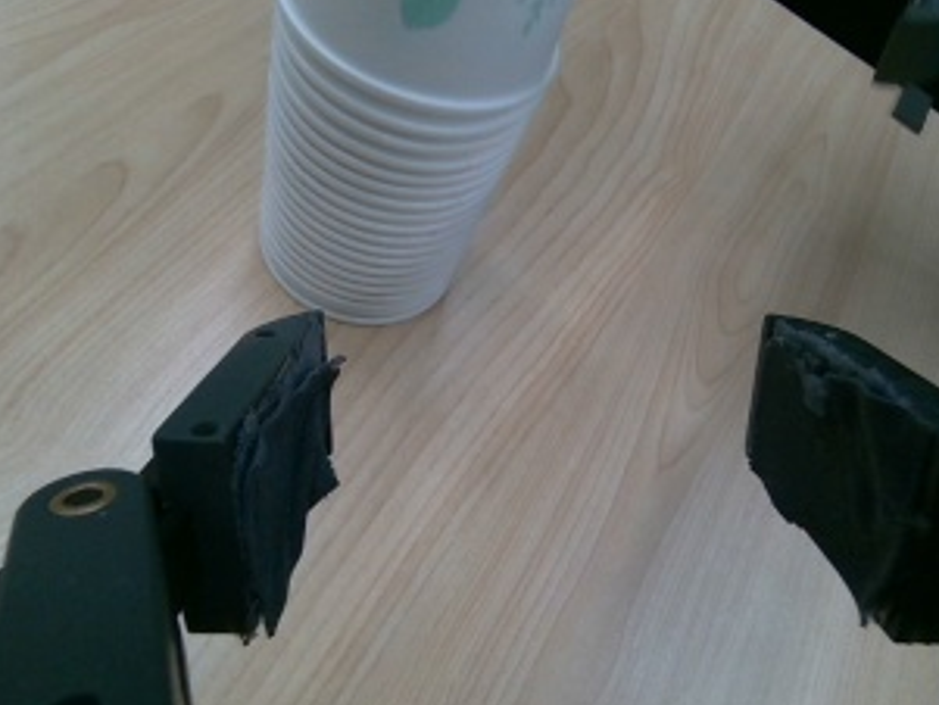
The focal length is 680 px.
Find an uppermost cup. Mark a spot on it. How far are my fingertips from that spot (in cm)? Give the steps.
Where the fingertips would meet: pixel (534, 361), depth ~ 11.2 cm
Uppermost cup: pixel (447, 38), depth ~ 14.2 cm
Forward = object depth - fingertip depth = 14.2 - 11.2 = 3.0 cm
Right of the fingertips ~ -1.5 cm
Down from the fingertips ~ -6.7 cm
Straight-line distance = sqrt(forward**2 + right**2 + down**2) = sqrt(3.0**2 + (-1.5)**2 + (-6.7)**2) = 7.5 cm
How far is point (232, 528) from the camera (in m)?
0.072
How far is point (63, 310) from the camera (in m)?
0.209
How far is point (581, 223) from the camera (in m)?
0.293
